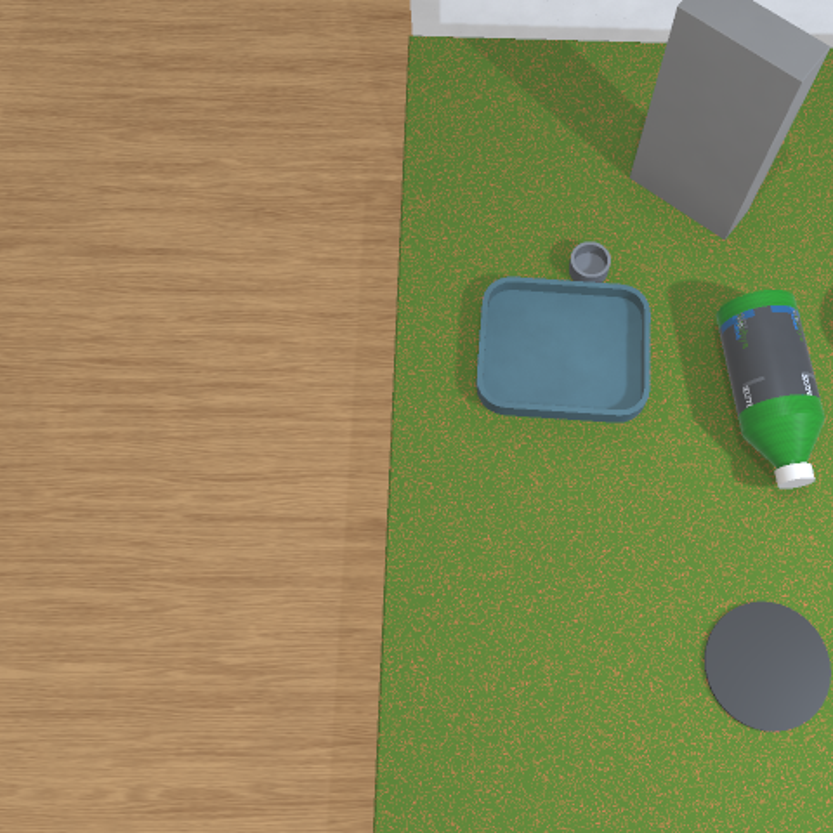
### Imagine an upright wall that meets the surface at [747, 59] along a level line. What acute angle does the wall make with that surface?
About 1 deg.

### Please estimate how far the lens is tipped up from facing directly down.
About 20 deg.

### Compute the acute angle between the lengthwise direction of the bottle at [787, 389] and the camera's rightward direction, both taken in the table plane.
About 85 deg.

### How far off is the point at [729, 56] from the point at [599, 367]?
About 0.277 meters.

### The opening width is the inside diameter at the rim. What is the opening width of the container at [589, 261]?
About 0.031 meters.

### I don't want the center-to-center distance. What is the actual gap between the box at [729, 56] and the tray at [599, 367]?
About 0.105 meters.

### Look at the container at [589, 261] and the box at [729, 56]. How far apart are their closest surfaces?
About 0.089 meters.

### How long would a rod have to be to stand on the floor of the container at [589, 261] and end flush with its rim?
About 0.015 meters.

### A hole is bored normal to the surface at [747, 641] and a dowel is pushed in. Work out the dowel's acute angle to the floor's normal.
About 0 deg.

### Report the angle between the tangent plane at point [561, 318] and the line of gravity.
About 90 deg.

